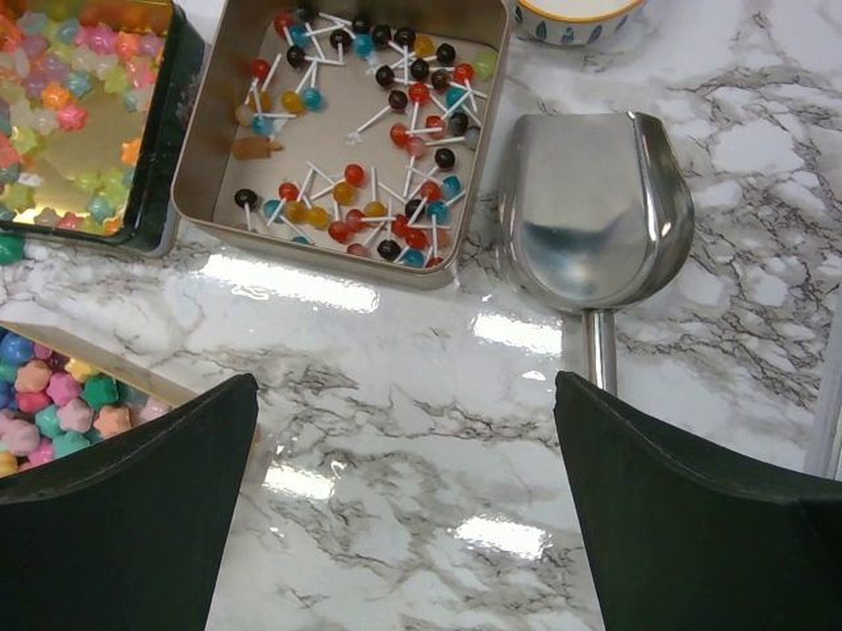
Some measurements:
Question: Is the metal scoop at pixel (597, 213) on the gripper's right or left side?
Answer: right

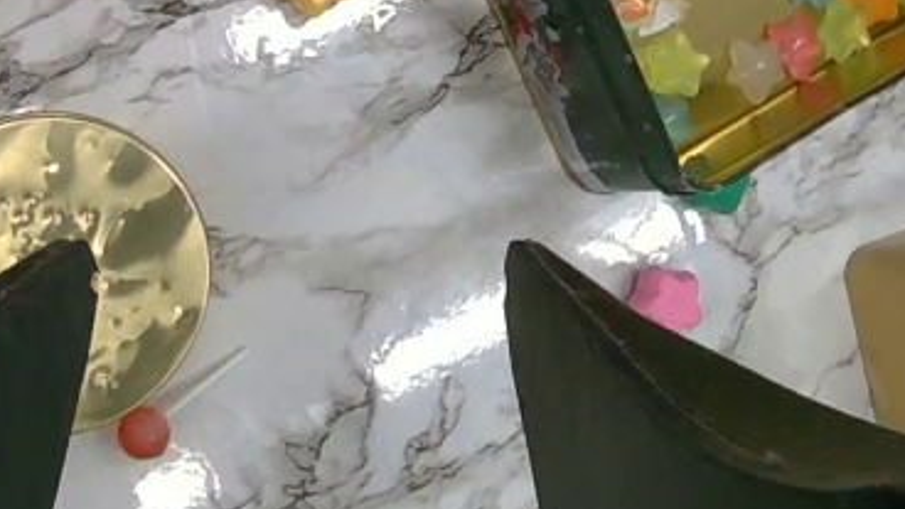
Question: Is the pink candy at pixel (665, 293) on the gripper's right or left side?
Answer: right

